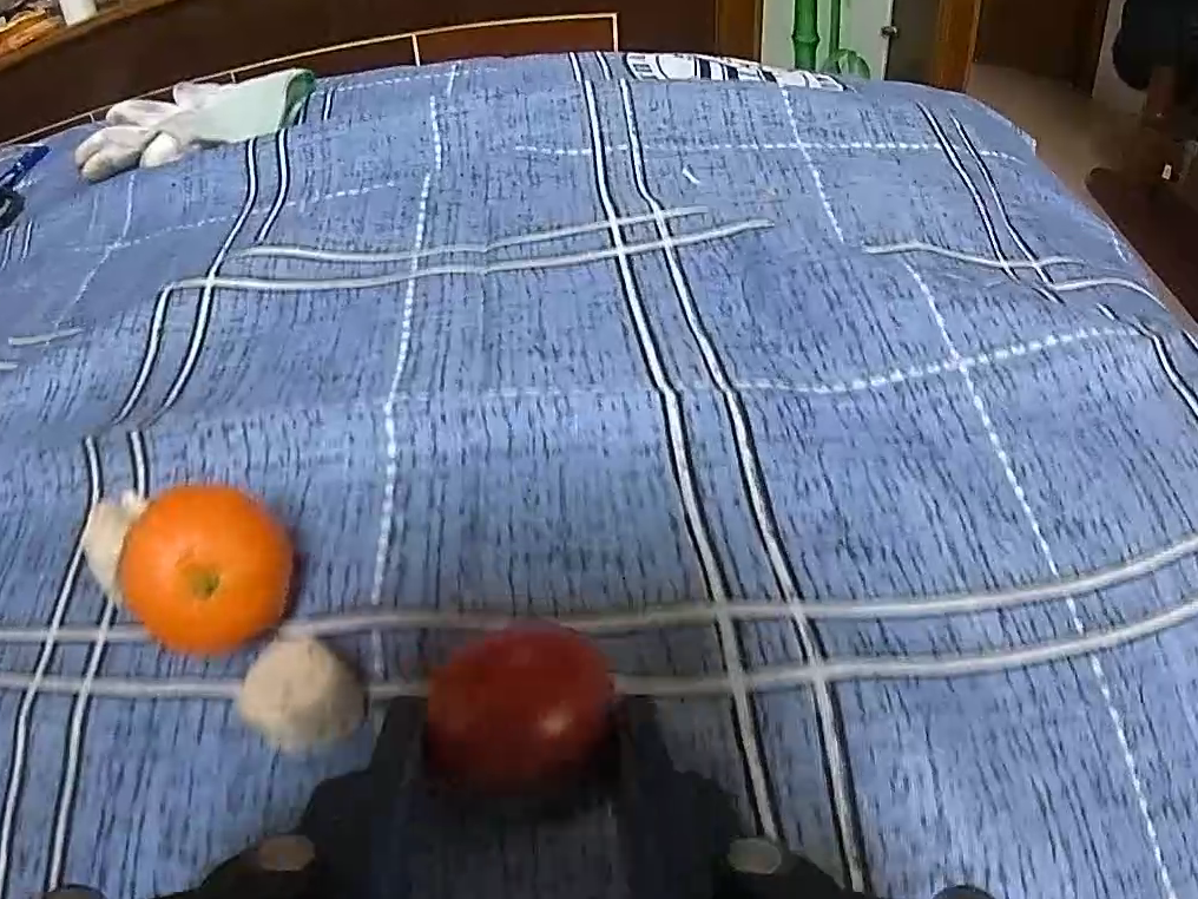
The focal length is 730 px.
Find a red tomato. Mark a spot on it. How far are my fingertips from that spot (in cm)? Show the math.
Where the fingertips would meet: pixel (518, 739), depth ≈ 12.9 cm
Red tomato: pixel (519, 704), depth ≈ 10.7 cm
Forward = object depth − fingertip depth = 10.7 − 12.9 = -2.2 cm
Right of the fingertips ≈ 0.0 cm
Down from the fingertips ≈ -1.2 cm
Straight-line distance = √(forward² + right² + down²) = √((-2.2)² + 0.0² + (-1.2)²) = 2.5 cm
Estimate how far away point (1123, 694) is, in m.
0.114
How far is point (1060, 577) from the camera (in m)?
0.135
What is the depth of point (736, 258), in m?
0.215
